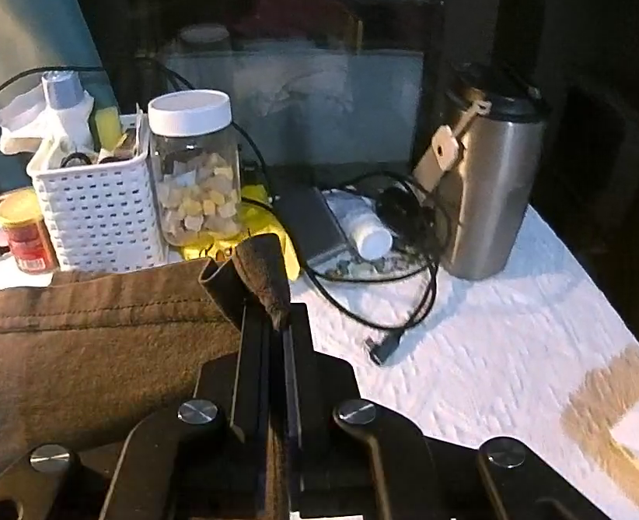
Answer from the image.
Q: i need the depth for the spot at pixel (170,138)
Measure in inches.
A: 13.2 in.
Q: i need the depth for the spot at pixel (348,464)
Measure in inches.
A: 3.0 in.
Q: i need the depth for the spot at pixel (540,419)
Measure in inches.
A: 11.6 in.
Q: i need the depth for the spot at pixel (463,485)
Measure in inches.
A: 2.8 in.
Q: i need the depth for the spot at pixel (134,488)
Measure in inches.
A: 2.4 in.
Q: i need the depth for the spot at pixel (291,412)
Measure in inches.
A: 3.4 in.
